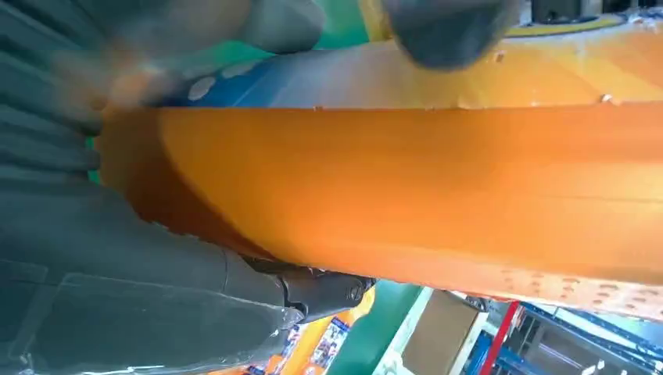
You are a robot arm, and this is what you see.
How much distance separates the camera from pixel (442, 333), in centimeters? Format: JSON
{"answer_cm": 85.6}
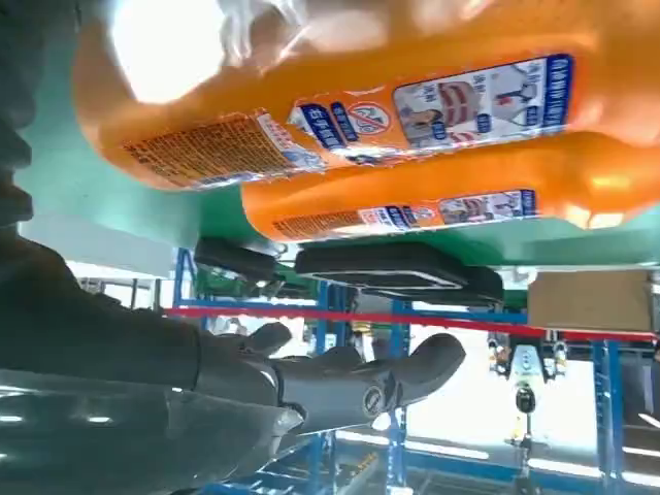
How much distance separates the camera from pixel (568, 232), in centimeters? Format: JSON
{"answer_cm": 55.9}
